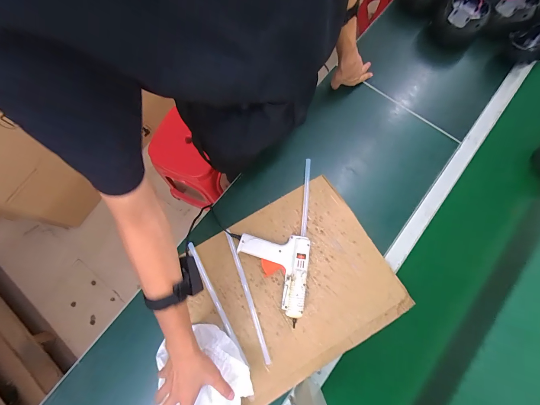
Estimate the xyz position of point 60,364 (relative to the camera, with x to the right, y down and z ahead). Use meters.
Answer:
(-0.953, 0.738, 1.195)

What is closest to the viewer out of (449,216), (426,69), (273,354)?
(273,354)

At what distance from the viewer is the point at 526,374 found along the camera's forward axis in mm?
598

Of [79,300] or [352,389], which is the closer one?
[352,389]

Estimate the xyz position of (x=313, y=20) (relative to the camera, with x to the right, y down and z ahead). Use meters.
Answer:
(0.051, -0.217, 0.314)

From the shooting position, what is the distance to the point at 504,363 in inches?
24.95

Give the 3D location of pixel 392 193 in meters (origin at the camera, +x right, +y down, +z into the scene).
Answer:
(0.319, -0.023, 0.682)

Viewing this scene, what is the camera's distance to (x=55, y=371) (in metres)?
1.170

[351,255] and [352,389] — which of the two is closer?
[351,255]

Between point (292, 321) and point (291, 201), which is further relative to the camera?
point (291, 201)

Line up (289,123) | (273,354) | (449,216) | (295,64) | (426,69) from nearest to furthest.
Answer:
1. (295,64)
2. (289,123)
3. (273,354)
4. (426,69)
5. (449,216)

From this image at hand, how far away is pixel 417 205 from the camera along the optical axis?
2.141 feet

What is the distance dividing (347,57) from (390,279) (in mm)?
508

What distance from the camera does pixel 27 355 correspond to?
115.2cm

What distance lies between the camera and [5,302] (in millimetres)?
1227

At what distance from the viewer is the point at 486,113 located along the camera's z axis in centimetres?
70.7

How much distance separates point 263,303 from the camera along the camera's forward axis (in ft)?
1.926

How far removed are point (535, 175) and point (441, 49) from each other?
418 millimetres

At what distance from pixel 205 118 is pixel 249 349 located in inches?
18.62

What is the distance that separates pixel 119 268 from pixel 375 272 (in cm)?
133.9

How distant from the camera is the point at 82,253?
1.355m

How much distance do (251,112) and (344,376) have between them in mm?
872

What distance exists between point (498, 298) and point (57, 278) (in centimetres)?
166.0
